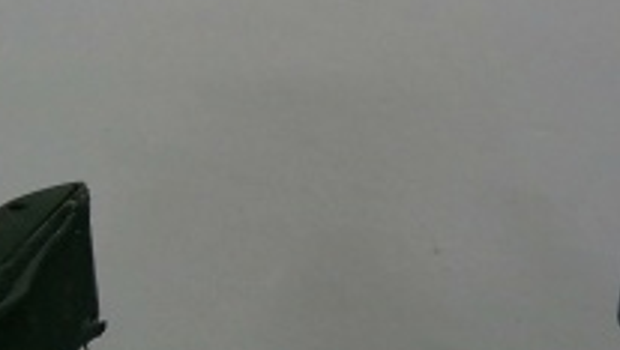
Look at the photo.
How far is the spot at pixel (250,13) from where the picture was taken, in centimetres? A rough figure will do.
About 20 cm.
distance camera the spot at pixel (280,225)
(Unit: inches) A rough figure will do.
Around 6 in.
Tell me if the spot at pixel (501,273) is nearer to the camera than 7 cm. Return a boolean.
false
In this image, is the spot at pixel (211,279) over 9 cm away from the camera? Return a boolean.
true
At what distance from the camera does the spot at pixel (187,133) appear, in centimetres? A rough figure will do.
It's about 17 cm away.
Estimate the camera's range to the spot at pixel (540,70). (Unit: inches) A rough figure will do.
7 in or so.
